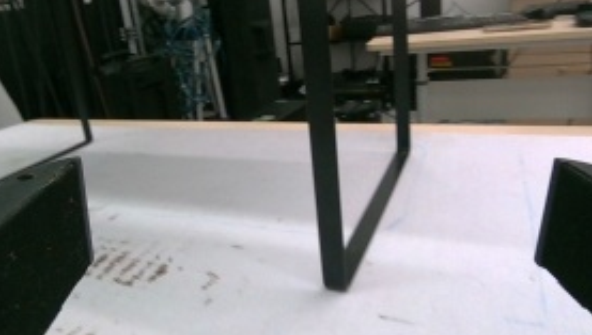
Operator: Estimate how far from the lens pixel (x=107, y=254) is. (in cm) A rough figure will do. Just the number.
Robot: 29
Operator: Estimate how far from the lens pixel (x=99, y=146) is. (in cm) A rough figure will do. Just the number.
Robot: 51
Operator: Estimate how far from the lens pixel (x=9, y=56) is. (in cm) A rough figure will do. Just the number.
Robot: 188
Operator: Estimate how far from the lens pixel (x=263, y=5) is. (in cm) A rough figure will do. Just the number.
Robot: 252
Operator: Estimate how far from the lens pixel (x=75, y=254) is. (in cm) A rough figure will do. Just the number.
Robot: 8
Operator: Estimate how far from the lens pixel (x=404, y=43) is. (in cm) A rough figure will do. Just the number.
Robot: 36
